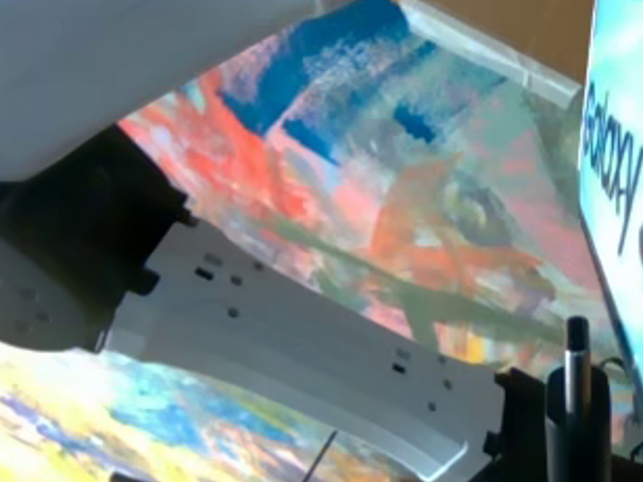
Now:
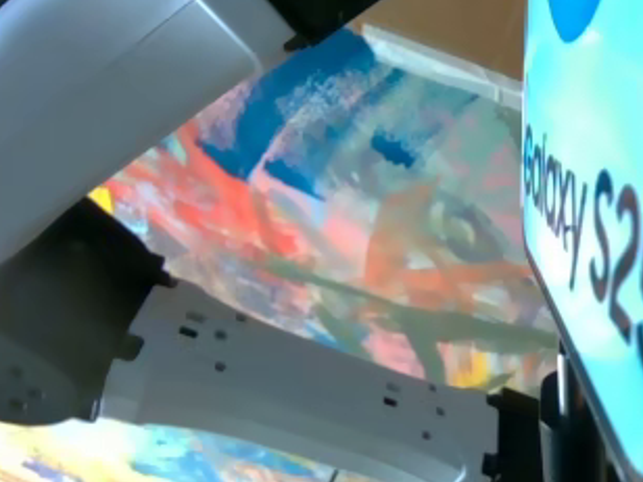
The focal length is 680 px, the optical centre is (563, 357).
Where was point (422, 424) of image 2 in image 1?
[429, 395]
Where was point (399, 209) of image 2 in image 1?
[413, 184]
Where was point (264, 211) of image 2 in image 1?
[277, 170]
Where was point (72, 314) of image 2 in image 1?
[90, 239]
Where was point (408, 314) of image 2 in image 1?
[409, 290]
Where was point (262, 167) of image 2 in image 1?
[280, 126]
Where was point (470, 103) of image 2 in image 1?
[498, 85]
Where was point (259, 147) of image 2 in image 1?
[281, 104]
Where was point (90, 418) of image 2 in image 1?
[94, 349]
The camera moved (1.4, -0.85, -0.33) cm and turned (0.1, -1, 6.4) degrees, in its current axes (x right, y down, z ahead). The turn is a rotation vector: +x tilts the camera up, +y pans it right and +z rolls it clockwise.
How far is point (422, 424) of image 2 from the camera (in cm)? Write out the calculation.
In image 1: (429, 395)
Lens distortion: small
Corrected for the turn = (429, 395) rotated by (-0.1, 1, -6.4) degrees = (446, 410)
Shift in x = 446 - 422 = 24 px
Pixels from centre = 446 - 563 = -117 px
Depth = (focal length * move right - pixels from centre * move ahead) / shift = (680 * 1.4 - (-117) * (-0.33)) / 24 = (952 - 38.61) / 24 = 913.39 / 24 = 38.1 cm
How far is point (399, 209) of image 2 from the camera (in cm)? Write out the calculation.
In image 1: (413, 184)
Lens distortion: small
Corrected for the turn = (413, 184) rotated by (-0.1, 1, -6.4) degrees = (407, 203)
Shift in x = 407 - 399 = 8 px, too small to triangulate
Estimated depth ≈ 98.8 cm
